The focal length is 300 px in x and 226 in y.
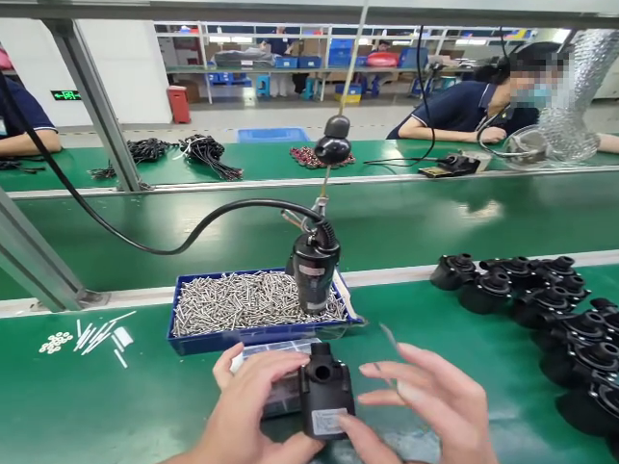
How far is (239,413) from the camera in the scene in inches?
9.76

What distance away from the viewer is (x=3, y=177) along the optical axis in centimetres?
82.3

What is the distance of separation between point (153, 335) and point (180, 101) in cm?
428.3

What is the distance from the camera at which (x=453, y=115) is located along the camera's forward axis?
1251mm

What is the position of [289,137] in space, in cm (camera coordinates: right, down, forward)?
(-11.3, -68.0, 159.6)

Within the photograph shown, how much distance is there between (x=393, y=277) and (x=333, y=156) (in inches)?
16.67

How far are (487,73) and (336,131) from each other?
1.479 metres

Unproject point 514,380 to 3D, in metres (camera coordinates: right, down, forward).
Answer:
(0.247, 0.239, 0.414)

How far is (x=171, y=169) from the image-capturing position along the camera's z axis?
1001mm

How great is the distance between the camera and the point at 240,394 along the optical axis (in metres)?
0.255

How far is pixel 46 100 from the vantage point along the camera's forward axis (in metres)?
3.230

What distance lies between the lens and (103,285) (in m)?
0.800

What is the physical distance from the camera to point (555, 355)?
41.8 centimetres

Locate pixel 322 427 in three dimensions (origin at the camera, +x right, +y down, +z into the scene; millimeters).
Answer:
(9, 206, 255)

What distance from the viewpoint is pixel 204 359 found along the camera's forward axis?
15.23 inches
